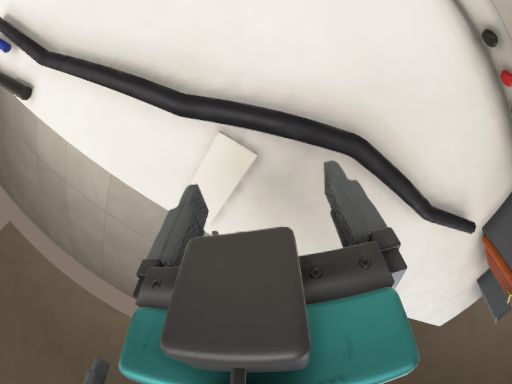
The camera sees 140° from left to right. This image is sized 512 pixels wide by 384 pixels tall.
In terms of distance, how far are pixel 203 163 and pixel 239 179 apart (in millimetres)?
43

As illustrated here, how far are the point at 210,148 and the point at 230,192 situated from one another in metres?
0.06

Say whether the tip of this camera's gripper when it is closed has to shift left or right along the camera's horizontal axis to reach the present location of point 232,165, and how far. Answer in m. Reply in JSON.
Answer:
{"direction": "left", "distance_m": 0.030}

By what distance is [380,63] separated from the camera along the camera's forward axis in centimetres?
15.0

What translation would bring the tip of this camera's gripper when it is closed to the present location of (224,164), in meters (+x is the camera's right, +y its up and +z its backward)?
(-0.038, 0.026, -0.061)

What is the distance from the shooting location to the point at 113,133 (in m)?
0.21

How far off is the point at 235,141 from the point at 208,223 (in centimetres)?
11.7

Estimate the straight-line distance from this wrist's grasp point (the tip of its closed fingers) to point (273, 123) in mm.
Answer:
53

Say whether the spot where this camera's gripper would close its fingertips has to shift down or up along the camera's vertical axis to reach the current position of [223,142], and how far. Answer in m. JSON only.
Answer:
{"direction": "up", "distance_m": 0.047}

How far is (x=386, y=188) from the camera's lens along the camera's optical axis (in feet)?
0.73

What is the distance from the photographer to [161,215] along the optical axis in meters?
1.33

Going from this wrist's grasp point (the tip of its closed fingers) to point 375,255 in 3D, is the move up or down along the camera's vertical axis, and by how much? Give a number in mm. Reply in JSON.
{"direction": "down", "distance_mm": 25}

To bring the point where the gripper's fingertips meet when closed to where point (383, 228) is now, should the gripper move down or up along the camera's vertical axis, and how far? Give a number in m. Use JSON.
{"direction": "down", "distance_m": 0.020}

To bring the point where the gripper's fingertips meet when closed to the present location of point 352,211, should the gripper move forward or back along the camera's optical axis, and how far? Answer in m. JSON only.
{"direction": "back", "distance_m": 0.061}

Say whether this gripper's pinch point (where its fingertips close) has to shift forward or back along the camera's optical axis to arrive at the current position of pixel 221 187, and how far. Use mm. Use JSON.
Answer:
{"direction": "forward", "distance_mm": 77}

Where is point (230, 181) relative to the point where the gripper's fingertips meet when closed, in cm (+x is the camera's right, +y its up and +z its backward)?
(-3.3, 0.9, -7.1)

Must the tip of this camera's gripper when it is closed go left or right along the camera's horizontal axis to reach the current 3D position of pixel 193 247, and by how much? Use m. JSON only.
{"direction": "left", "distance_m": 0.022}

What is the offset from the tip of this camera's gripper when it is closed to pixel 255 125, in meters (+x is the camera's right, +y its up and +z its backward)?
(-0.005, 0.051, -0.006)

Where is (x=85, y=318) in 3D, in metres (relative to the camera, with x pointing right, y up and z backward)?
(-2.831, -2.101, -2.186)

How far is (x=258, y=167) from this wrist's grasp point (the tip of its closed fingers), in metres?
0.07
